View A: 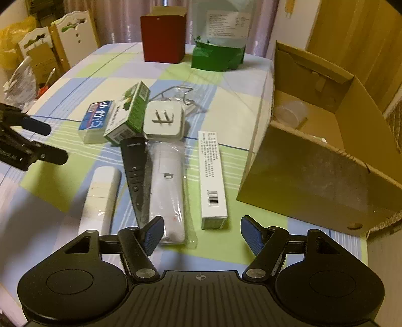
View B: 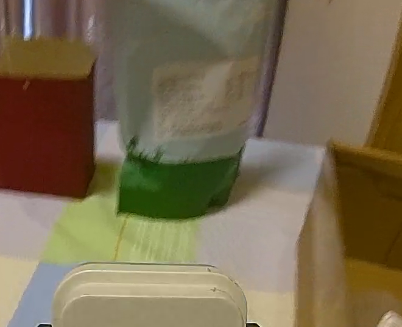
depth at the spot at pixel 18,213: 0.46 metres.
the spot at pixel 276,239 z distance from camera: 0.48 metres.
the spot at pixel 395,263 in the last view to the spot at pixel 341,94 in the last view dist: 0.45 metres.
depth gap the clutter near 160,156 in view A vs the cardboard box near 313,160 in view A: 0.10 metres.
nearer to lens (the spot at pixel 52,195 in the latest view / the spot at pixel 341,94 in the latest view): The spot at pixel 52,195 in the latest view.
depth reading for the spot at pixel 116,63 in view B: 0.40 metres.
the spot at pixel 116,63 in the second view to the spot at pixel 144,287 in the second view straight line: 0.32 metres.
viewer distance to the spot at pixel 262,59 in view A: 0.53 metres.
